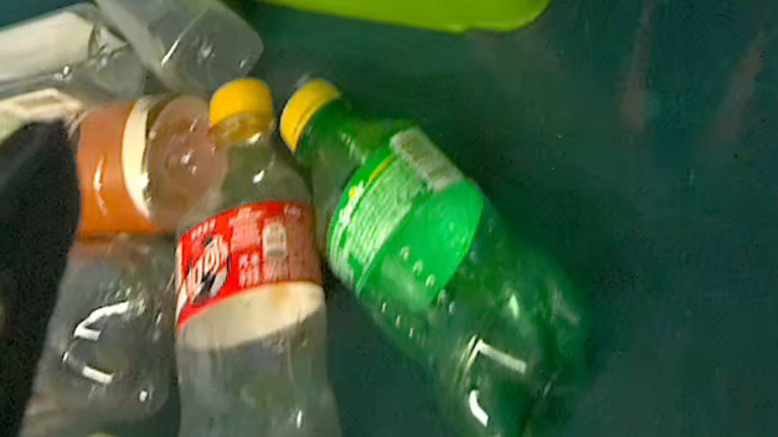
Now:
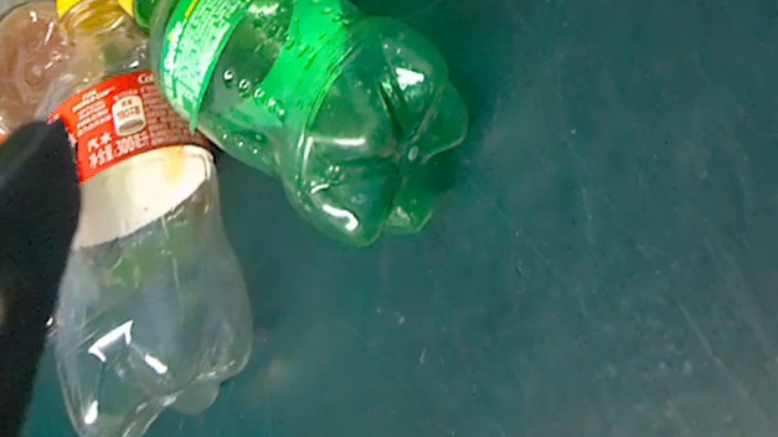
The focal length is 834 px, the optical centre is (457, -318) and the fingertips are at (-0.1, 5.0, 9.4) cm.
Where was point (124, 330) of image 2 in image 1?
out of view
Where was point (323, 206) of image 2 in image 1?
[473, 413]
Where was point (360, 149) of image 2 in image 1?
[519, 373]
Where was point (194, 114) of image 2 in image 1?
[359, 276]
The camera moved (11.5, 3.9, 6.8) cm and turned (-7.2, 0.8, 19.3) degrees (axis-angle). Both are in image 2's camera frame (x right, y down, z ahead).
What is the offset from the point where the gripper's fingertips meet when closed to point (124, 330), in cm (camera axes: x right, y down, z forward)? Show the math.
In image 1: out of view, so can't triangulate
Depth ≈ 27.6 cm
Right of the camera ≈ -11.1 cm
Down from the camera ≈ 20.1 cm
From the fingertips = (right, down, depth) − fingertips = (-11.1, 20.1, 27.6) − (-0.1, 5.0, 9.4) = (-11.0, 15.1, 18.2) cm
Would closing now pinch that exact spot? no
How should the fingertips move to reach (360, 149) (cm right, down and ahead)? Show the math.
In image 1: (519, 373)
Lens distortion: small
Without the rotation = (519, 373) rotated by (7.2, -0.8, -19.3) degrees = (691, 162)
Parallax in x = 691 − 360 = 331 px
Pixels from centre = 691 − 457 = 234 px
Depth = (focal length × move right − pixels from centre × move ahead) / parallax = (834 × 11.5 − 234 × 6.8) / 331 = (9591 − 1591.2) / 331 = 7999.8 / 331 = 24.2 cm
Right of the camera ≈ -2.8 cm
Down from the camera ≈ 12.7 cm
From the fingertips = (right, down, depth) − fingertips = (-2.8, 12.7, 24.2) − (-0.1, 5.0, 9.4) = (-2.7, 7.7, 14.8) cm
Would closing now pinch that exact spot? no
